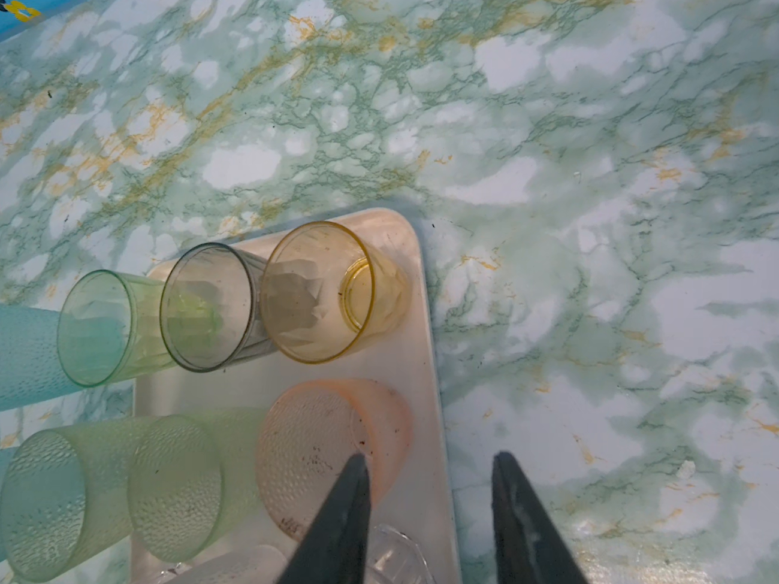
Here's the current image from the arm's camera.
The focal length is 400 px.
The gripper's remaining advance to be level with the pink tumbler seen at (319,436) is 83 mm.
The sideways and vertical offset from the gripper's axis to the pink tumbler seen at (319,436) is 54 mm left and 89 mm down.
